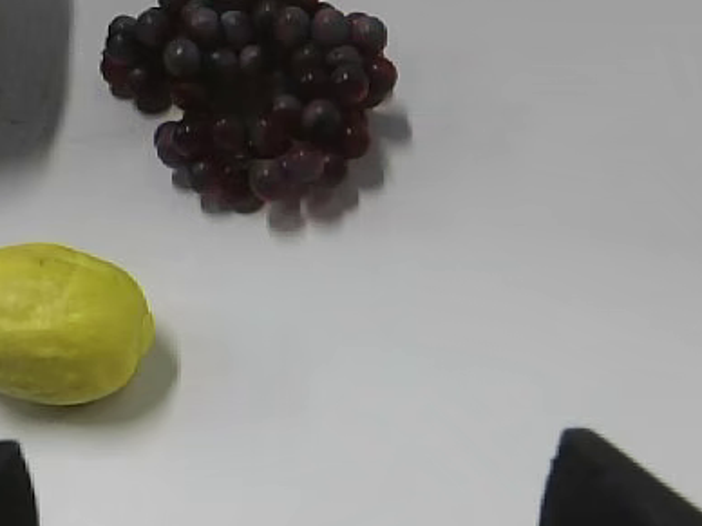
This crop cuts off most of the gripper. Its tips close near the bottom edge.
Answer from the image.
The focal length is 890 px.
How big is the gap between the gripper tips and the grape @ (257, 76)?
It's 344 millimeters.
